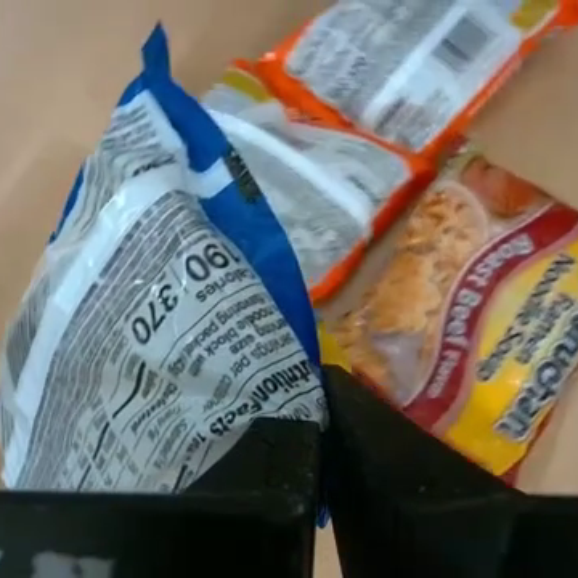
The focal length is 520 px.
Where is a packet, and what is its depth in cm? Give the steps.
Location: (466, 336)
Opposite edges: (392, 247), (576, 367)
Span in the image = √((576 − 392)² + (367 − 247)²) = 220 px
Actual span ≈ 9.8 cm
Distance from the camera = focal length × actual span / span in the image = 520 × 9.8 / 220 = 23.2 cm
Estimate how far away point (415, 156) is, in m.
0.26
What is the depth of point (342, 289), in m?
0.25
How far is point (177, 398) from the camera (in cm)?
9.4
